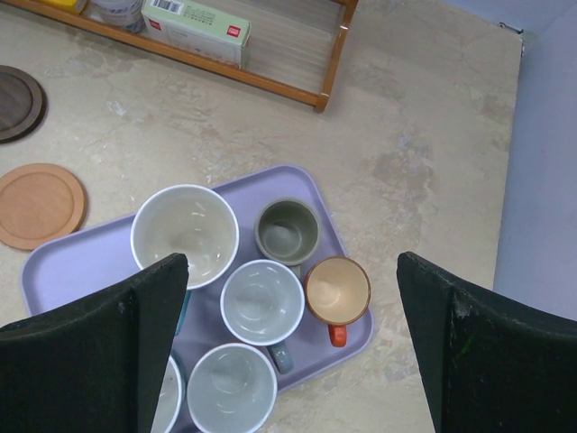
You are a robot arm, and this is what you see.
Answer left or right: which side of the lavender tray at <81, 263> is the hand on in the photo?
right
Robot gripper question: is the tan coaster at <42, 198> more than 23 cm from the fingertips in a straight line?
yes
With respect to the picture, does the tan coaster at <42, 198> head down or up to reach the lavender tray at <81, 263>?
down
